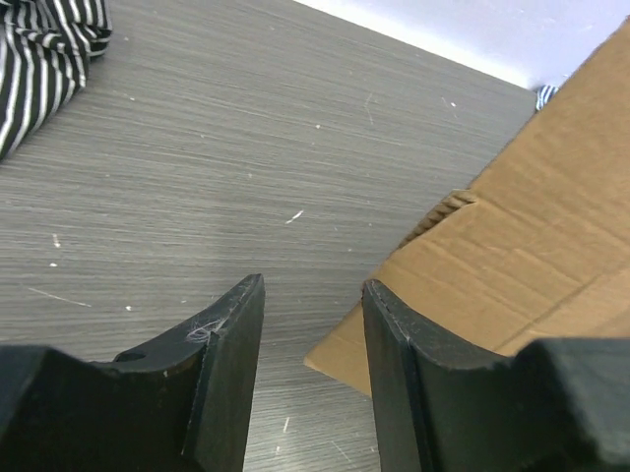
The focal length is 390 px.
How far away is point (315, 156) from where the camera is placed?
1.313 ft

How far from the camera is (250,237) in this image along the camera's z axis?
0.328 meters

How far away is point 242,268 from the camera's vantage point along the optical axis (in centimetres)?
31.3

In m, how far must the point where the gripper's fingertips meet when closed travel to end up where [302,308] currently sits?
0.177

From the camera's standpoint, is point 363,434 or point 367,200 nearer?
point 363,434

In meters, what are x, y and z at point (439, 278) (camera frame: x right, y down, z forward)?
(0.053, 0.017, 0.164)

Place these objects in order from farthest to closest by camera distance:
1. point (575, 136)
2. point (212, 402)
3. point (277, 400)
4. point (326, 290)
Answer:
point (326, 290), point (277, 400), point (575, 136), point (212, 402)

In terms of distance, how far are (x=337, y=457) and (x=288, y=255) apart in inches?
6.37

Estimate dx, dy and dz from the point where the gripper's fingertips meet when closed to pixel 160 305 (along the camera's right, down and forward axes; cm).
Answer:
(-10.8, 3.1, 12.4)

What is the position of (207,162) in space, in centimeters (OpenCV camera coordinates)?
(-9.6, -6.6, 34.0)

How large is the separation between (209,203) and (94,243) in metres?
0.092

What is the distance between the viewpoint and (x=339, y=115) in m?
0.445

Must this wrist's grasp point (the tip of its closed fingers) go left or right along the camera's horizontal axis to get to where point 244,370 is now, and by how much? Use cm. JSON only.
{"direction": "left", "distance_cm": 1.8}

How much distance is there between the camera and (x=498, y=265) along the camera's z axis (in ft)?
0.516

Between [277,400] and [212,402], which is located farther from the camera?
[277,400]

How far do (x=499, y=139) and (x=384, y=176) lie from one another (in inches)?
10.56

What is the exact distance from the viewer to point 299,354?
0.995ft

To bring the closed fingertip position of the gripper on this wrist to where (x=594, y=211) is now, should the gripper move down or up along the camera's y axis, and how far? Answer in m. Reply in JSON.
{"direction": "up", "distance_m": 0.026}

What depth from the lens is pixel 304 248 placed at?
0.347 meters

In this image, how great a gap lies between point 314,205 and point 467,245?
231mm

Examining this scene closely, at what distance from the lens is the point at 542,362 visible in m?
0.037

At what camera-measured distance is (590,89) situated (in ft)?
0.363

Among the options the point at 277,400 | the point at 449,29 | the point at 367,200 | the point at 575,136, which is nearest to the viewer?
the point at 575,136

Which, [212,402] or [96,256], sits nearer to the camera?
[212,402]

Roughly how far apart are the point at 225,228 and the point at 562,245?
24.3 centimetres

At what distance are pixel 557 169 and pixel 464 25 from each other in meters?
0.587

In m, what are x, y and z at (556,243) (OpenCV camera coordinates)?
(0.093, 0.002, 0.147)
